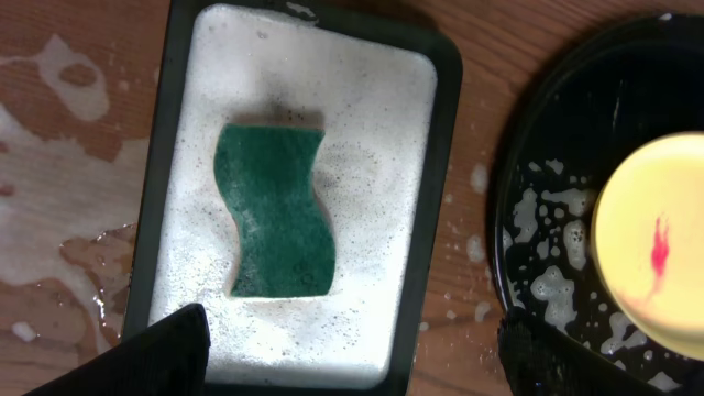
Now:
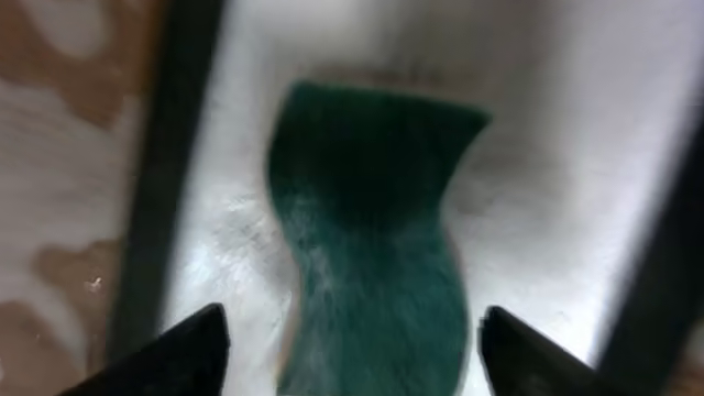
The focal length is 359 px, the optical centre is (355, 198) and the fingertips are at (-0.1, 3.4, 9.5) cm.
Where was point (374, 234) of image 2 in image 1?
[274, 196]
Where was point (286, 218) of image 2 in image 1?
[227, 196]
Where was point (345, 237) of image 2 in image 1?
[260, 201]
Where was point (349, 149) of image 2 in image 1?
[256, 156]
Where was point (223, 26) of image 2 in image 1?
[185, 100]
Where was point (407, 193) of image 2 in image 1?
[289, 175]
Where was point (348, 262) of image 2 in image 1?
[263, 214]
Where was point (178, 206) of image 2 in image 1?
[167, 198]
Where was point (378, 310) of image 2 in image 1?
[282, 238]
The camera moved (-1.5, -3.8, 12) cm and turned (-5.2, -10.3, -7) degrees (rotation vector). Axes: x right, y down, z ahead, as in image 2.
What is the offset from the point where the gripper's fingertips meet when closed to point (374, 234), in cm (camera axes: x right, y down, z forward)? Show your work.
Match in image 1: (274, 196)
Lens distortion: small
With the camera's turn undone = (274, 196) rotated by (5.2, 10.3, 7) degrees = (342, 158)
Parallax in y = 158 - 234 = -76 px
Pixels from centre = 158 - 198 = -40 px
Depth = (focal length * move down - pixels from centre * move ahead) / parallax = (359 * (-3.8) - (-40) * 12) / (-76) = (-1364.2 - (-480)) / (-76) = -884.2 / (-76) = 11.6 cm
Right of the camera = (x - centre x) * depth / focal length = (374 - 355) * 11.6 / 359 = 0.6 cm
Down from the camera = (y - centre y) * depth / focal length = (234 - 198) * 11.6 / 359 = 1.2 cm
From the fingertips = (right, down, depth) - fingertips = (0.6, 1.2, 11.6) - (-0.1, 3.4, 9.5) = (0.7, -2.2, 2.1) cm
Between the fingers? no
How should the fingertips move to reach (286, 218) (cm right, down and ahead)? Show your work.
Match in image 1: (227, 196)
Lens distortion: small
With the camera's turn undone = (227, 196) rotated by (5.2, 10.3, 7) degrees = (298, 153)
Parallax in y = 153 - 218 = -65 px
Pixels from centre = 153 - 198 = -45 px
Depth = (focal length * move down - pixels from centre * move ahead) / parallax = (359 * (-3.8) - (-45) * 12) / (-65) = (-1364.2 - (-540)) / (-65) = -824.2 / (-65) = 12.7 cm
Right of the camera = (x - centre x) * depth / focal length = (286 - 355) * 12.7 / 359 = -2.4 cm
Down from the camera = (y - centre y) * depth / focal length = (218 - 198) * 12.7 / 359 = 0.7 cm
From the fingertips = (right, down, depth) - fingertips = (-2.4, 0.7, 12.7) - (-0.1, 3.4, 9.5) = (-2.3, -2.7, 3.2) cm
Between the fingers? no
